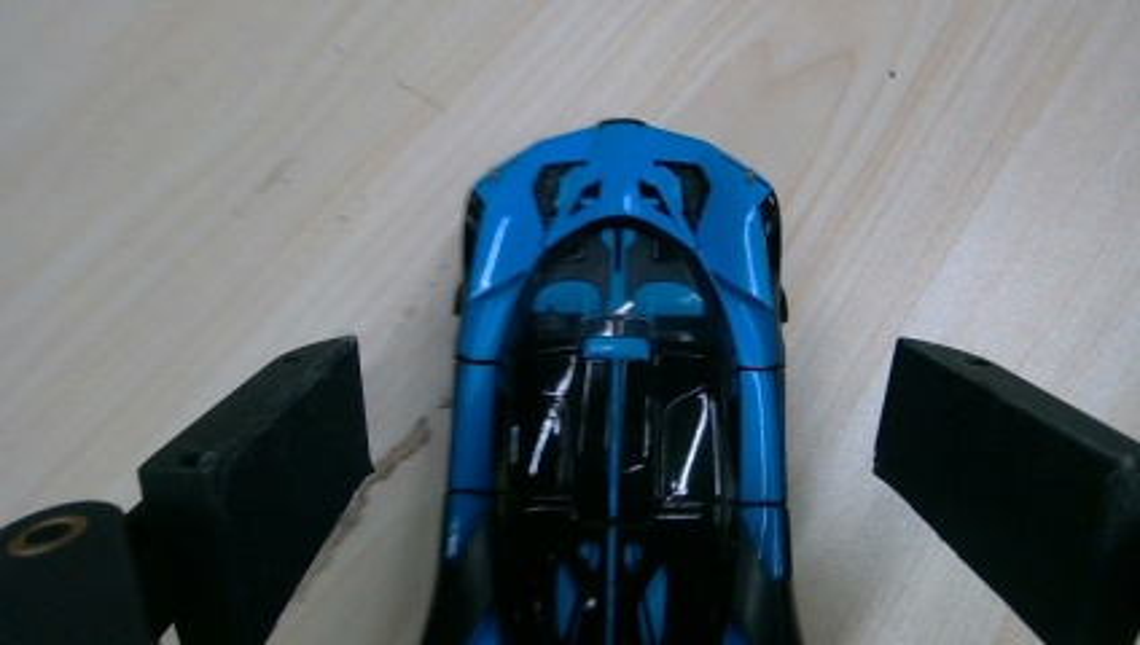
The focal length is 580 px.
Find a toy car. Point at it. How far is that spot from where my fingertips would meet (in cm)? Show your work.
Where the fingertips would meet: at (623, 356), depth ≈ 11.2 cm
Toy car: at (614, 544), depth ≈ 7.6 cm
Forward = object depth − fingertip depth = 7.6 − 11.2 = -3.6 cm
Right of the fingertips ≈ -0.5 cm
Down from the fingertips ≈ 2.2 cm
Straight-line distance = √(forward² + right² + down²) = √((-3.6)² + (-0.5)² + 2.2²) = 4.2 cm
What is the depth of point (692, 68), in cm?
15.8
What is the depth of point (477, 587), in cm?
7.6
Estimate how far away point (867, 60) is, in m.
0.153
